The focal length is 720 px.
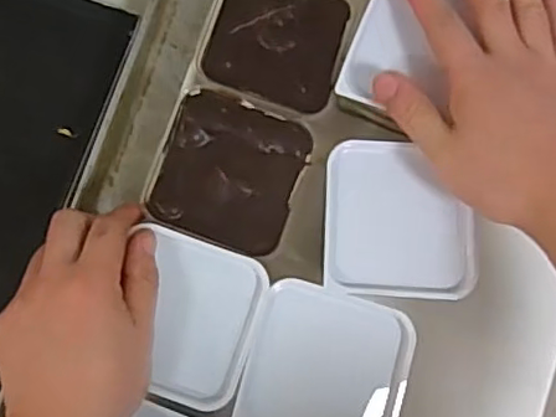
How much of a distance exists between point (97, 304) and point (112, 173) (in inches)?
5.95

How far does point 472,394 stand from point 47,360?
29.9cm

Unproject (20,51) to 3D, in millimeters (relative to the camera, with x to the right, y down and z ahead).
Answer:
(-200, -122, 540)

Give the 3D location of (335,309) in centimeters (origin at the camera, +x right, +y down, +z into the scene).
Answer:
(3.4, 6.1, 44.7)

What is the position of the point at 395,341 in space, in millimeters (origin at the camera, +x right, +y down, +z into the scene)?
(69, 79, 448)

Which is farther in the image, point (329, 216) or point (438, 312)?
point (438, 312)

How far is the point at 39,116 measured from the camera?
54.4 centimetres

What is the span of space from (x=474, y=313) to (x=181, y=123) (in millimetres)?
241

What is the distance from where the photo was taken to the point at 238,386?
0.436 m

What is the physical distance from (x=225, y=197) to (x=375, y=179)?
0.094m

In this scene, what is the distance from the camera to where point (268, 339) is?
1.447ft

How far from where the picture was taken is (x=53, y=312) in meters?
0.391

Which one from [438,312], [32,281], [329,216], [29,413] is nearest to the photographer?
[29,413]

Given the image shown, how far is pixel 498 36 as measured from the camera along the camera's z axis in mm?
432

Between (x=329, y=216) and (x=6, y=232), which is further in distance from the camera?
(x=6, y=232)

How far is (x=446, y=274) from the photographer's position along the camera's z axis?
0.457 m

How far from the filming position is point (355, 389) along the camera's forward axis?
1.458ft

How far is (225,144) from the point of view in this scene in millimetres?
453

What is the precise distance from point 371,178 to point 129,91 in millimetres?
192

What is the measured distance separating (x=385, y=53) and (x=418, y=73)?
24 mm

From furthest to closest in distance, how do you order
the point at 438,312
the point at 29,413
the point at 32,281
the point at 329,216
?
the point at 438,312 → the point at 329,216 → the point at 32,281 → the point at 29,413

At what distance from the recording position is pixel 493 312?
521 millimetres
